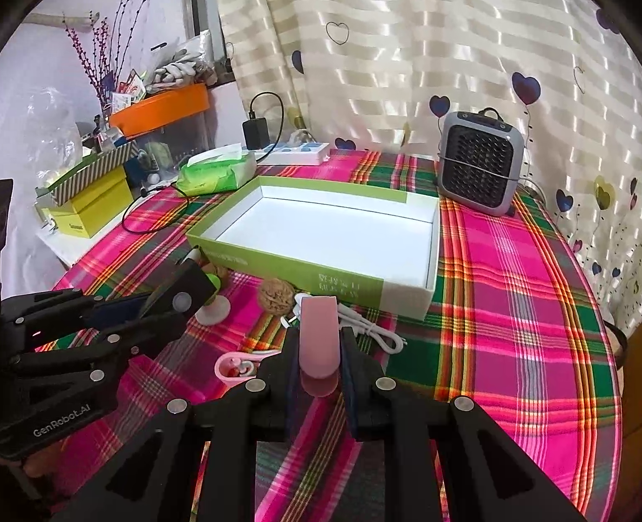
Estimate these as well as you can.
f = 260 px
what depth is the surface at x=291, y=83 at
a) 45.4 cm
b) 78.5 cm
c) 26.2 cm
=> a)
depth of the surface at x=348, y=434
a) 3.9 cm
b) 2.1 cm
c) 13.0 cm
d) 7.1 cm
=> c)
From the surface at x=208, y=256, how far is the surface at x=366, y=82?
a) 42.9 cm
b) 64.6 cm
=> a)
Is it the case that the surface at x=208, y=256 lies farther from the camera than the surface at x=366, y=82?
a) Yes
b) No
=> b)
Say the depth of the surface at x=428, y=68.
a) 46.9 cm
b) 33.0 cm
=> b)
